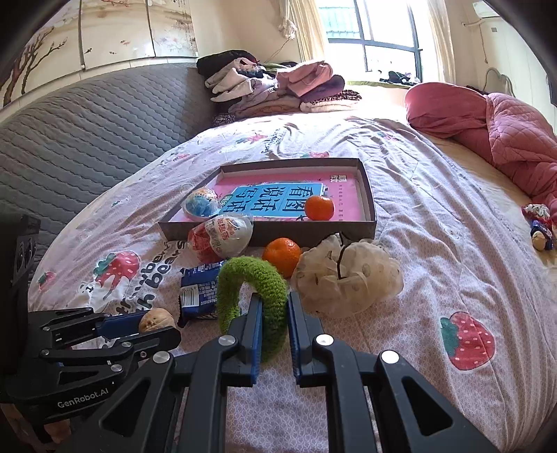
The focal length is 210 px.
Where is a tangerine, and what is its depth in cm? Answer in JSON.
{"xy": [320, 208], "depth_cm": 25.5}
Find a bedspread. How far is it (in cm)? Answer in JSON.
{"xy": [414, 222], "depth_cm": 24.2}
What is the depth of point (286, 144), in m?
0.58
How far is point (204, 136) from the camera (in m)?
0.88
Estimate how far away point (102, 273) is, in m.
0.27
